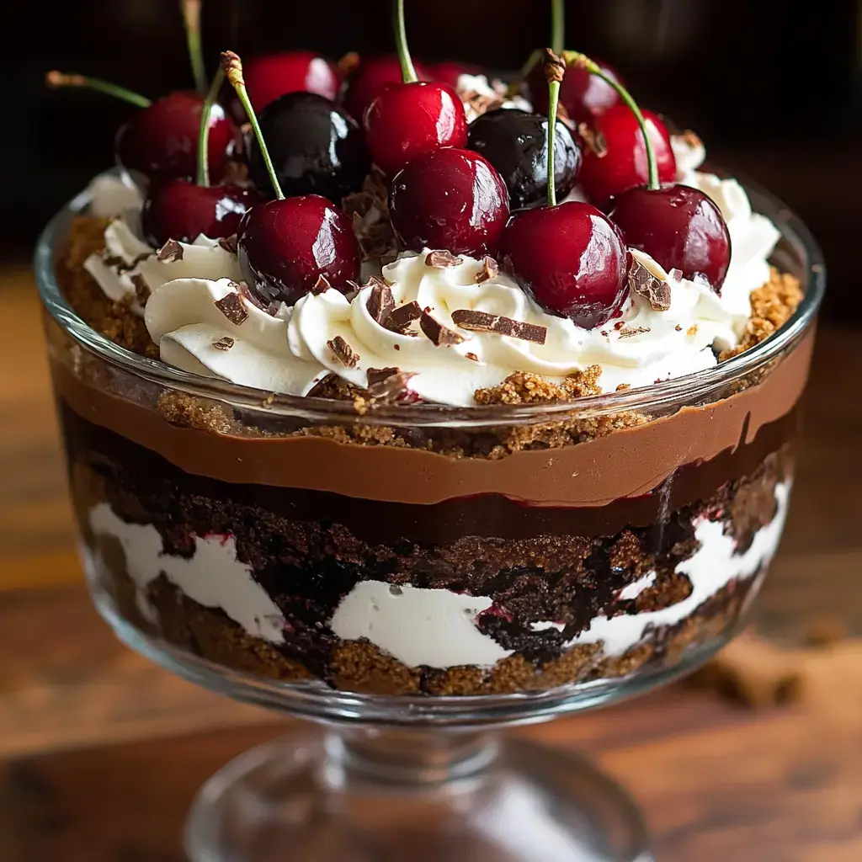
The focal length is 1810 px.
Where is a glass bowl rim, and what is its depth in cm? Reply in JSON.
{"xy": [438, 416], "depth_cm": 37.0}
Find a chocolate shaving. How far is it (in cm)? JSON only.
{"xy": [498, 325], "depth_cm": 38.5}
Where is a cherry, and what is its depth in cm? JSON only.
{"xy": [566, 244], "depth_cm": 39.0}
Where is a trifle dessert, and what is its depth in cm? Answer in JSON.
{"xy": [426, 379], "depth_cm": 38.2}
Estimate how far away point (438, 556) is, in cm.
38.2
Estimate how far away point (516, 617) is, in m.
0.39
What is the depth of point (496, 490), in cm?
37.6
